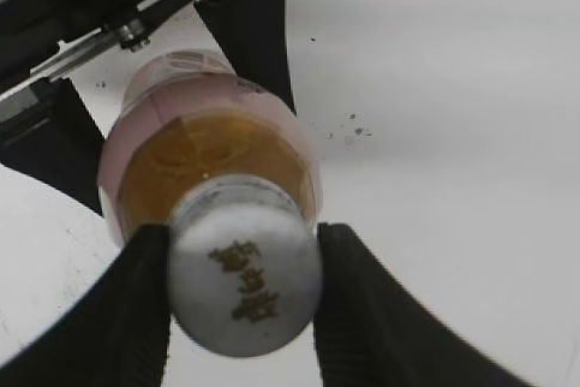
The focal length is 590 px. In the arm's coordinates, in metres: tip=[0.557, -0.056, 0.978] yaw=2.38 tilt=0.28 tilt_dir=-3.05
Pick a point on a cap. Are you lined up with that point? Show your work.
Cap: at (245, 279)
Going straight down, the gripper lands at: (245, 271)
Error right in the image ≈ -0.005 m
Error up in the image ≈ 0.008 m
Image right, in the arm's axes = (cos(yaw), sin(yaw)) = (cos(2.38), sin(2.38)) = (-0.724, 0.690)
Image up, in the arm's axes = (-sin(yaw), cos(yaw)) = (-0.690, -0.724)
Move = error right · image right + error up · image up = -0.005 · (-0.724, 0.690) + 0.008 · (-0.690, -0.724) = (-0.002, -0.009) m
Goal = tip + move = (0.557, -0.056) + (-0.002, -0.009) = (0.555, -0.065) m
Length of the move = √((-0.002)² + (-0.009)²) = 0.009 m
Lined up (within 0.02 m)? 0.009 < 0.02, so yes
